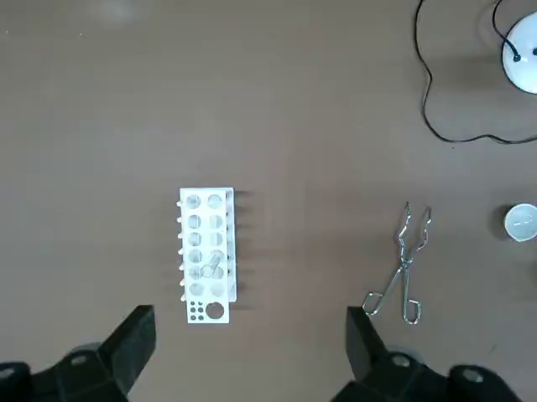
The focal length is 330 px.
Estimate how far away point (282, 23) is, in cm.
57.7
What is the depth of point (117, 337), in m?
0.11
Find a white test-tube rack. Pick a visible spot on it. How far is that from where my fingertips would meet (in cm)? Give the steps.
Where the fingertips would meet: at (252, 311), depth ≈ 15.6 cm
White test-tube rack: at (207, 254), depth ≈ 52.8 cm
Forward = object depth − fingertip depth = 52.8 − 15.6 = 37.2 cm
Right of the fingertips ≈ -9.2 cm
Down from the fingertips ≈ 2.8 cm
Total distance = √(forward² + right² + down²) = √(37.2² + (-9.2)² + 2.8²) = 38.4 cm
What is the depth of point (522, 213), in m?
0.58
